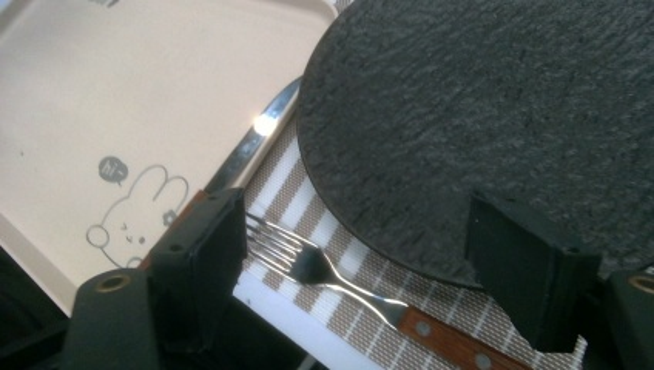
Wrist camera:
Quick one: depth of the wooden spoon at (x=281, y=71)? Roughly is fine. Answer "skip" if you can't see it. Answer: skip
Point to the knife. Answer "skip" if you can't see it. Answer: (x=249, y=147)
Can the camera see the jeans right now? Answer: no
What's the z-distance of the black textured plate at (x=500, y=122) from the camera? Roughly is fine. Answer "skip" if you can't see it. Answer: 176 millimetres
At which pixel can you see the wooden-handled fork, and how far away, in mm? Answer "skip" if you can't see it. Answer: (x=327, y=272), 181 millimetres
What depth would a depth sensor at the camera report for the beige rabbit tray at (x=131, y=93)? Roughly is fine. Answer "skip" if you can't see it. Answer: 272 millimetres
